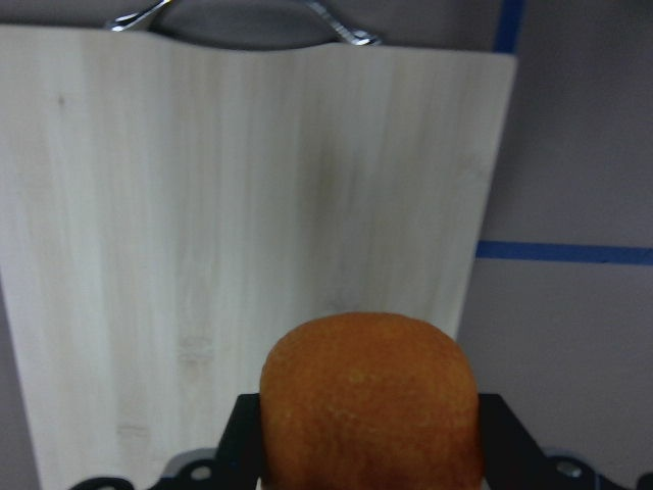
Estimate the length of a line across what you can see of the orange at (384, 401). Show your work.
Real size ~ 6.4 cm
Edges: (260, 401), (478, 401)
Apparent size = 478 - 260 = 218 px
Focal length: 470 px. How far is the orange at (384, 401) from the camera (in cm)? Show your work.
Distance from the camera = focal length * real size / apparent size = 470 * 6.4 / 218 = 13.8 cm
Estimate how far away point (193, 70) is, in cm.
22.1
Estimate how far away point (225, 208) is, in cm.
24.4
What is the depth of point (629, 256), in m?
0.28
